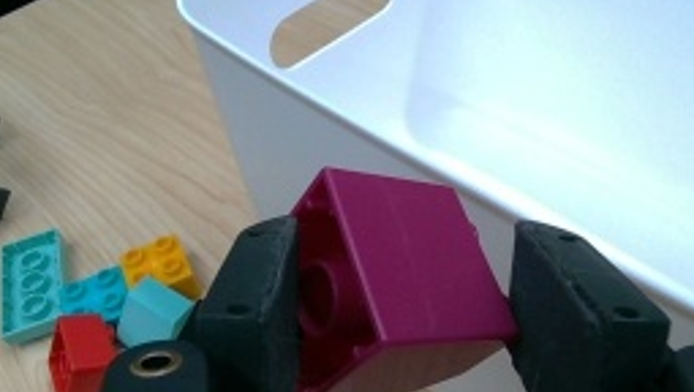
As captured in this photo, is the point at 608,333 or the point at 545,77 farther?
the point at 545,77

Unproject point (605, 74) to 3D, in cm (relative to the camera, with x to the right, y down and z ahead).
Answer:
(12.9, -6.0, 29.8)

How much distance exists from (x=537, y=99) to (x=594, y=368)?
0.285 meters

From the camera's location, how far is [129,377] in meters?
0.066

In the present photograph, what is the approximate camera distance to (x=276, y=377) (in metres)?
0.077

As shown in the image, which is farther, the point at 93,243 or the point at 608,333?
the point at 93,243

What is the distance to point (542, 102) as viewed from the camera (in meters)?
0.333

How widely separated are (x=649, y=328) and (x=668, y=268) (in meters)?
0.242

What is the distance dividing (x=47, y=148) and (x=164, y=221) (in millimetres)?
122

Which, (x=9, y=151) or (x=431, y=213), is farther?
(x=9, y=151)

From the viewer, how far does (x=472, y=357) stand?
0.097 metres

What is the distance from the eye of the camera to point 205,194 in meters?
0.358

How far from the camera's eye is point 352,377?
0.295 feet

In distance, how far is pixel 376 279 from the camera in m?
0.090

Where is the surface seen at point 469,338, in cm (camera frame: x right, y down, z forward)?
(1.9, 2.2, 9.0)

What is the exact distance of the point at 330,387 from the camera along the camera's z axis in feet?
0.302

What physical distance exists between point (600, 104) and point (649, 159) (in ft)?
0.123
